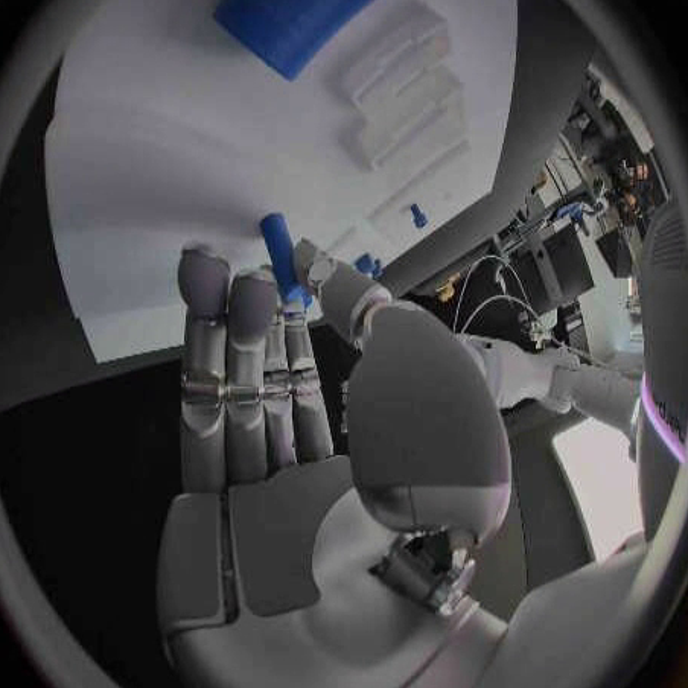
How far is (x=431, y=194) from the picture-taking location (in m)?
0.188

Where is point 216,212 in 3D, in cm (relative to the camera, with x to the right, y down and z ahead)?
(-7.7, -6.5, 10.0)

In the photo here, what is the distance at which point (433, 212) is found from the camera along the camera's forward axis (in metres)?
0.232

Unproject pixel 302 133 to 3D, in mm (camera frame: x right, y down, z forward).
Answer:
(-21, -90, 85)

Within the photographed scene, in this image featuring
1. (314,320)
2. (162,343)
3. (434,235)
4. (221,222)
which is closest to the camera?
(221,222)

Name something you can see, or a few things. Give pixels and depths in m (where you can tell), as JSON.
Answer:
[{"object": "board", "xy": [171, 159], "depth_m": 0.058}, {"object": "small blue peg", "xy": [282, 259]}]

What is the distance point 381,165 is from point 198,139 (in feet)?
0.399

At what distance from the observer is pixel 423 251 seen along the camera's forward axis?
0.389 meters

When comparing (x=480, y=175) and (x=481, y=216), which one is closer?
(x=480, y=175)

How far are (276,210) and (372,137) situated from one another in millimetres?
76

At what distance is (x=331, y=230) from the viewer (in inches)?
7.11

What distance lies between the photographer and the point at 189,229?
95mm

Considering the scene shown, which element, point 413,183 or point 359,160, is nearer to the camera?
point 359,160

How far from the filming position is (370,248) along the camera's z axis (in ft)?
0.839

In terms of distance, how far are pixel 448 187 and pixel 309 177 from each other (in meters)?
0.168

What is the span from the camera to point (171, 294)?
13.1 centimetres

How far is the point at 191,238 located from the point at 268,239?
5.3 cm

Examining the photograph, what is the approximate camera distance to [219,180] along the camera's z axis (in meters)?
0.082
